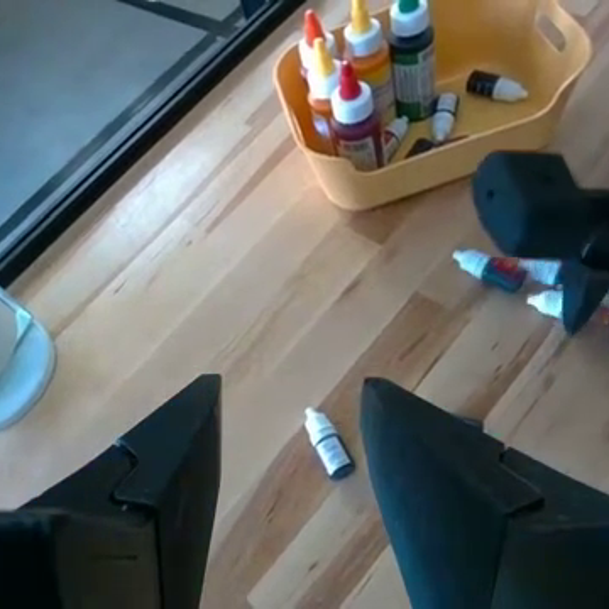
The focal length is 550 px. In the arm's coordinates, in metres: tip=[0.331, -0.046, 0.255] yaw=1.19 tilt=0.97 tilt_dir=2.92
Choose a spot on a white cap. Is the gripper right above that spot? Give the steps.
White cap: pixel (403, 27)
Going straight down, the gripper lands at: (370, 583)
Offset right in the picture ~ 0.074 m
Offset up in the picture ~ 0.353 m
Picture right, in the arm's axes = (cos(yaw), sin(yaw)) = (cos(1.19), sin(1.19)) = (0.372, 0.928)
Picture up, in the arm's axes = (-sin(yaw), cos(yaw)) = (-0.928, 0.372)
Move = offset right * picture right + offset up * picture up = 0.074 * (0.372, 0.928) + 0.353 * (-0.928, 0.372) = (-0.300, 0.200) m
Target = tip + move = (0.331, -0.046) + (-0.300, 0.200) = (0.031, 0.154) m
Length of the move = sqrt((-0.300)**2 + 0.200**2) = 0.361 m
Lined up (within 0.02 m)? 0.361 >= 0.02, so no
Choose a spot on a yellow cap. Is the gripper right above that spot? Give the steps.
Yellow cap: pixel (323, 61)
Going straight down, the gripper lands at: (370, 583)
Offset right in the picture ~ 0.013 m (measured parallel to the ground, though from here the point appears left of the landing spot)
Offset up in the picture ~ 0.321 m
Picture right, in the arm's axes = (cos(yaw), sin(yaw)) = (cos(1.19), sin(1.19)) = (0.372, 0.928)
Picture up, in the arm's axes = (-sin(yaw), cos(yaw)) = (-0.928, 0.372)
Move = offset right * picture right + offset up * picture up = 0.013 * (0.372, 0.928) + 0.321 * (-0.928, 0.372) = (-0.293, 0.131) m
Target = tip + move = (0.331, -0.046) + (-0.293, 0.131) = (0.038, 0.085) m
Length of the move = sqrt((-0.293)**2 + 0.131**2) = 0.321 m
Lined up (within 0.02 m)? 0.321 >= 0.02, so no
